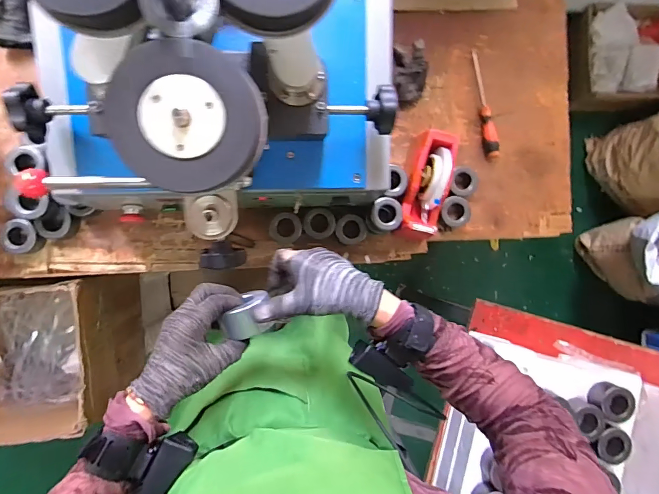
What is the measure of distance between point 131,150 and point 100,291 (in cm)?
57.8

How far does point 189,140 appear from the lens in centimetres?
35.6

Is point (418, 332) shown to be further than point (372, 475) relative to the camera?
Yes

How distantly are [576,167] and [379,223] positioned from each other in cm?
120.6

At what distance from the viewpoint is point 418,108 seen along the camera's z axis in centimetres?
80.6

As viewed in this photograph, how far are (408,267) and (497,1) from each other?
2.787ft

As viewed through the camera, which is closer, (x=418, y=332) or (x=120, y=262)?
(x=418, y=332)

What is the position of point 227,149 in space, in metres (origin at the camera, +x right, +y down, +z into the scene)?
(-0.095, -0.091, 0.365)

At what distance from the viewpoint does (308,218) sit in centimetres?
74.5

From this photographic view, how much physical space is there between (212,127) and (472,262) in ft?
4.232

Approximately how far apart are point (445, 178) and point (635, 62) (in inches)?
45.77

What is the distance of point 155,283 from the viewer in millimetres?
1347

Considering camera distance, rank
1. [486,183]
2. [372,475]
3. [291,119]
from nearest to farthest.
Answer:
[372,475]
[291,119]
[486,183]

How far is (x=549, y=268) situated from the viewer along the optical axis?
147.1cm

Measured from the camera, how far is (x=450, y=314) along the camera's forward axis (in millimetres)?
922

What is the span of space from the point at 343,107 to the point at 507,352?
0.501 metres

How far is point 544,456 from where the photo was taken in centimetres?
32.1

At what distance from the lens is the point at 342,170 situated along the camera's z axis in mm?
607

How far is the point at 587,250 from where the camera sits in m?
1.458

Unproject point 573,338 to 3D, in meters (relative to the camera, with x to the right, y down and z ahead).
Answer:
(0.489, 0.183, 0.792)

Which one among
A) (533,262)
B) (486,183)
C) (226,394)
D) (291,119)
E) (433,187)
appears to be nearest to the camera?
(226,394)

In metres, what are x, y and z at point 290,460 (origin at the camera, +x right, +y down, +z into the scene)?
(-0.032, 0.176, 0.324)

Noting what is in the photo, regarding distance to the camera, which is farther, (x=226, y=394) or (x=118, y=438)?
(x=226, y=394)
